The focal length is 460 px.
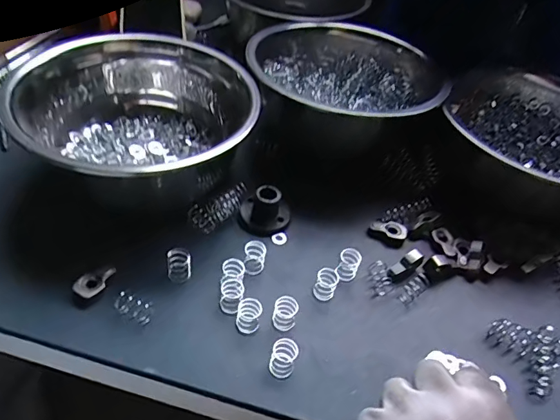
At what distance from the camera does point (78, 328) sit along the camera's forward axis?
0.961ft

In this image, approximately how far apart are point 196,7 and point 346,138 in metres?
0.312

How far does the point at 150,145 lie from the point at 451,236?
0.269 meters

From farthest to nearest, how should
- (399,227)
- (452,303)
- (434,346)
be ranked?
(399,227) > (452,303) > (434,346)

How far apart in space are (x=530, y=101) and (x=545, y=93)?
0.051 ft

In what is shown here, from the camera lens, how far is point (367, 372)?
297 mm

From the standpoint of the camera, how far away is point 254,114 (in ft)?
1.144

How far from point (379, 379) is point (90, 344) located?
0.607ft

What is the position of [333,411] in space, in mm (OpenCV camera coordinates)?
(32, 122, 276)

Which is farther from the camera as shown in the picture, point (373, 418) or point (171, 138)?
point (171, 138)

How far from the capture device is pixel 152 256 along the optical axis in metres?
0.348

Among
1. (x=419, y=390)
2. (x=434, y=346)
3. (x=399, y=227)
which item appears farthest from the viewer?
(x=399, y=227)

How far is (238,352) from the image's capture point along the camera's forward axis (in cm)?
29.6

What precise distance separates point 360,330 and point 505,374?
0.328 feet

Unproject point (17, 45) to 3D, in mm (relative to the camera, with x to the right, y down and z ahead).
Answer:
(-281, -177, 492)

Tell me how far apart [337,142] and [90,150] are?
0.734 feet

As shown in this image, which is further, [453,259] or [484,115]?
[484,115]

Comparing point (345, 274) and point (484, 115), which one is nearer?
point (345, 274)

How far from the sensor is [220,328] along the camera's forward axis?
0.305 meters

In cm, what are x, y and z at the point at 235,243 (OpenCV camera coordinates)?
(-3.5, 2.6, 35.7)

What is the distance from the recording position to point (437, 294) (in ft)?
1.133

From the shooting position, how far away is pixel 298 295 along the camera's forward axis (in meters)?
0.333

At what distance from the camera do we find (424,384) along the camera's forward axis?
0.244 m
